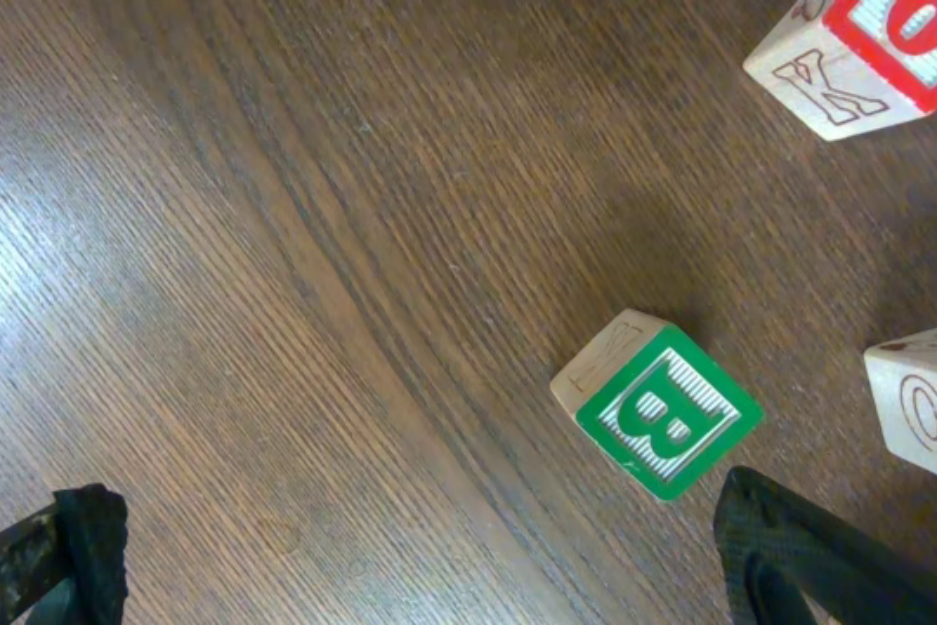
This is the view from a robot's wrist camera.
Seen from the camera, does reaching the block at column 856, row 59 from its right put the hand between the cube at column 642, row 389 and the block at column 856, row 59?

no

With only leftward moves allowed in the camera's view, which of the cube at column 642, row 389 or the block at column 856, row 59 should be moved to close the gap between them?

the block

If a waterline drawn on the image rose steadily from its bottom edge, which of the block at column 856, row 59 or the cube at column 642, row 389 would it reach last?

the block

